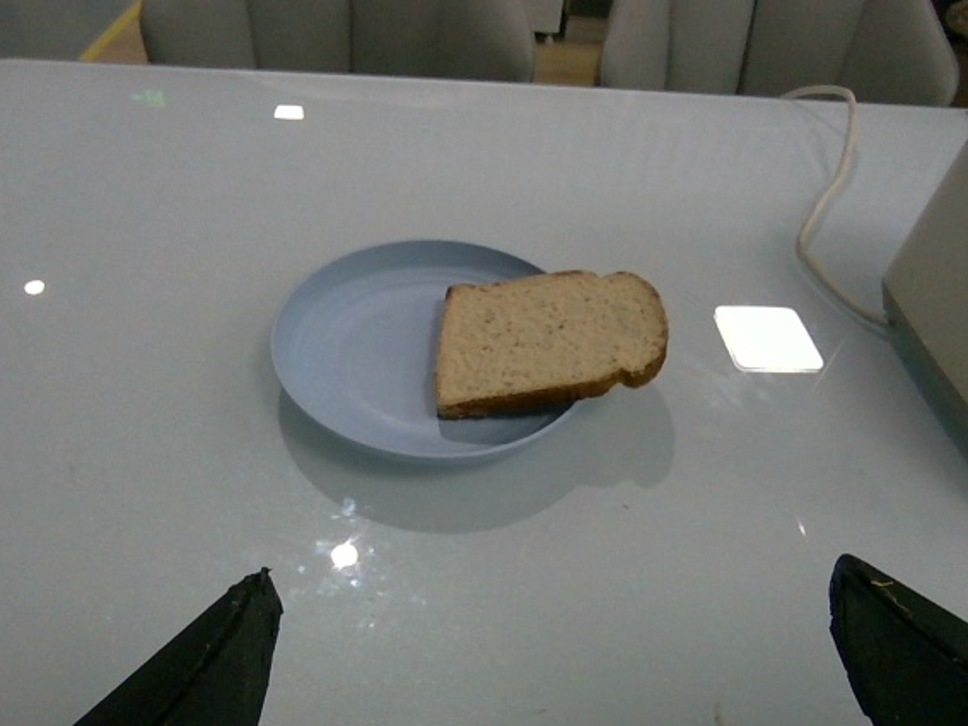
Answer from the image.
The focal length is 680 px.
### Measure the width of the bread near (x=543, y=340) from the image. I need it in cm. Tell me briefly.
The width across the bread near (x=543, y=340) works out to 13.5 cm.

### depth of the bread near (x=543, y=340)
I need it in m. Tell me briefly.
Measured from the camera, the bread near (x=543, y=340) is 0.404 m away.

